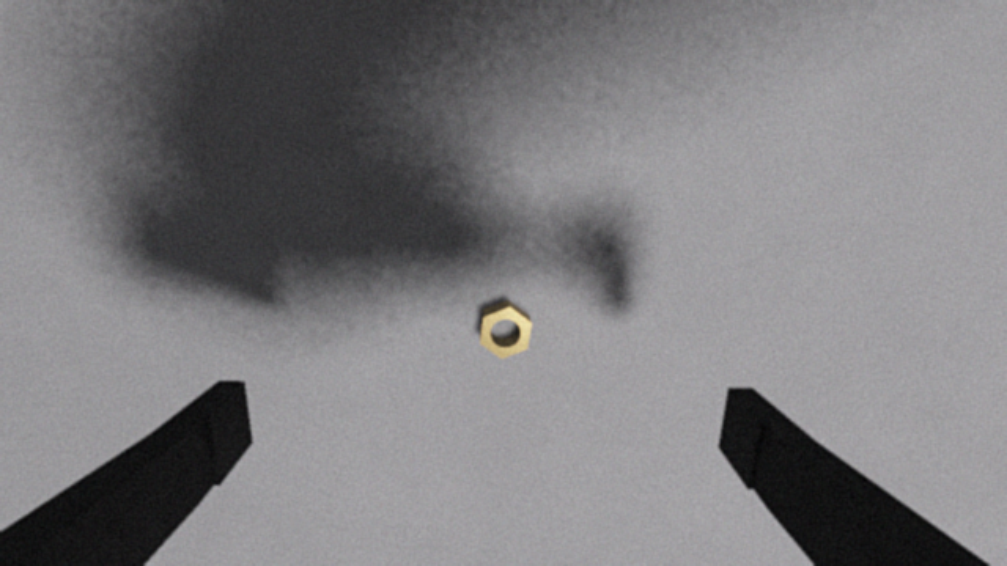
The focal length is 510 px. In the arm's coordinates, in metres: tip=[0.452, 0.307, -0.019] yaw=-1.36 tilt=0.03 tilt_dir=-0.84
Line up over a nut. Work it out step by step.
Nut: pixel (505, 343)
Where the gripper would land: (485, 327)
Error right in the picture ≈ 0.007 m
Error up in the picture ≈ -0.007 m
Picture right, in the arm's axes = (cos(yaw), sin(yaw)) = (cos(-1.36), sin(-1.36)) = (0.209, -0.978)
Picture up, in the arm's axes = (-sin(yaw), cos(yaw)) = (0.978, 0.209)
Move = error right × picture right + error up × picture up = 0.007 × (0.209, -0.978) + (-0.007) × (0.978, 0.209) = (-0.005, -0.008) m
Goal = tip + move = (0.452, 0.307) + (-0.005, -0.008) = (0.447, 0.299) m
Distance to move = √((-0.005)² + (-0.008)²) = 0.009 m
Lined up before moving (within 0.02 m)? 0.009 < 0.02, so yes
